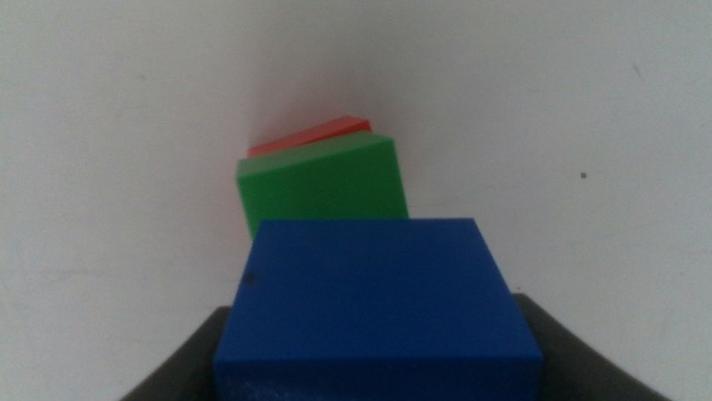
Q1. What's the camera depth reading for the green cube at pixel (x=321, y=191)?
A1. 0.177 m

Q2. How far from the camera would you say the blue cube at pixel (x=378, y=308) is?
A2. 0.111 m

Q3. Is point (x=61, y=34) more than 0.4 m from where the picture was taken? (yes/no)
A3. No

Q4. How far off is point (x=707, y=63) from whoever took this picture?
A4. 0.293 m

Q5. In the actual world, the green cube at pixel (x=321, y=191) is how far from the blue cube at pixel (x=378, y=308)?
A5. 0.072 m

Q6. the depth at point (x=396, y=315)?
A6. 0.108 m

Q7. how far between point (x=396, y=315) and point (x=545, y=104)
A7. 0.202 m

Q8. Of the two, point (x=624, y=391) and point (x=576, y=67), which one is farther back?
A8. Point (x=576, y=67)

